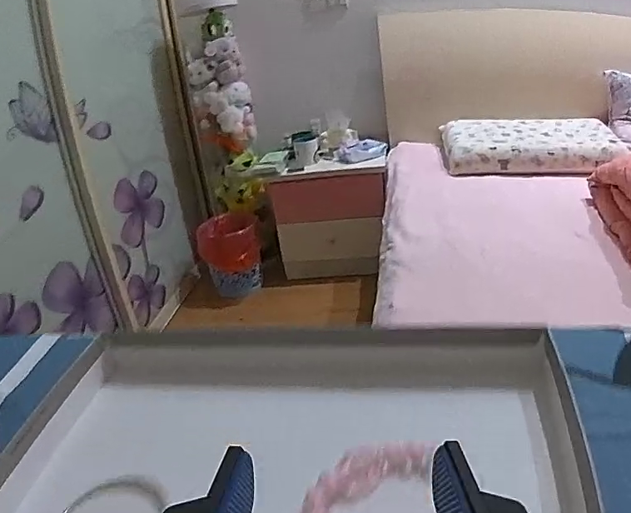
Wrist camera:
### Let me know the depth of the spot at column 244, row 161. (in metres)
~2.11 m

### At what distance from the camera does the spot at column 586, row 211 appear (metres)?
~1.32 m

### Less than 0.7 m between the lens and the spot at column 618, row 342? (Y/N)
Y

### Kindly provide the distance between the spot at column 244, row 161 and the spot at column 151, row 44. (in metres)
~0.66 m

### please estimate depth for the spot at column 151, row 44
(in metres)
~1.95 m

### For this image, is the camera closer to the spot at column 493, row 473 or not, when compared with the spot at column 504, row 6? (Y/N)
Y

